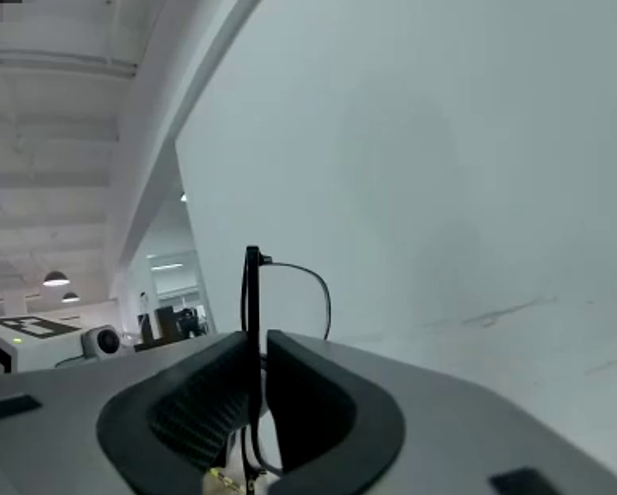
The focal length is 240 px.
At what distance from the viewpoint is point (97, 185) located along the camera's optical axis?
2954mm

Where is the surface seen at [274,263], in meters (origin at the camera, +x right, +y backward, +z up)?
(-0.097, -0.689, -0.047)

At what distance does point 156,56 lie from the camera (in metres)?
1.154

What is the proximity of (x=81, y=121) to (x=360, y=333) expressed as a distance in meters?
3.609

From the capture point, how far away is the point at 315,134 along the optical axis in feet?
1.768

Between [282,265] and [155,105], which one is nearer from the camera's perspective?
[282,265]

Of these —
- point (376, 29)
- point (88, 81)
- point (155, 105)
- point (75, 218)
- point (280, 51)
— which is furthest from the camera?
point (75, 218)

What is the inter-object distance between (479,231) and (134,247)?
333.6 centimetres

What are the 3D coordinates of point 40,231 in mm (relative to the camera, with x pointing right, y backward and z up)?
(-5353, -3034, 119)

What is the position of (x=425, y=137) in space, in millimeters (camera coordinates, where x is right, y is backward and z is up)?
(216, -395, 189)

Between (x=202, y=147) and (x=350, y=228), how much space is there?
2.485ft

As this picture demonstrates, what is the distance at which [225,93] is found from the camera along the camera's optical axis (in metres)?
0.747

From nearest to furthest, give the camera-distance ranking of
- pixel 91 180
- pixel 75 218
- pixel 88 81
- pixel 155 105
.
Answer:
pixel 155 105, pixel 88 81, pixel 91 180, pixel 75 218

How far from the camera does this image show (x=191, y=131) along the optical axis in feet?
3.145

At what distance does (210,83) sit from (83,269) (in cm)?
597.7

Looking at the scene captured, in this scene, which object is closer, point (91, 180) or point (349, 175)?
point (349, 175)

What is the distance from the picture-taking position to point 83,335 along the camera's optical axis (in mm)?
119

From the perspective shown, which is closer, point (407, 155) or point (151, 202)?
point (407, 155)

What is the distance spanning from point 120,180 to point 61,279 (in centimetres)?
304.6

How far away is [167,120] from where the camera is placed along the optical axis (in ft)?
3.306

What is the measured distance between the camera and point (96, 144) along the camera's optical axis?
2251 millimetres

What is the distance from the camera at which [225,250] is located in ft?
2.868

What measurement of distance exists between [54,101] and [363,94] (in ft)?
10.439
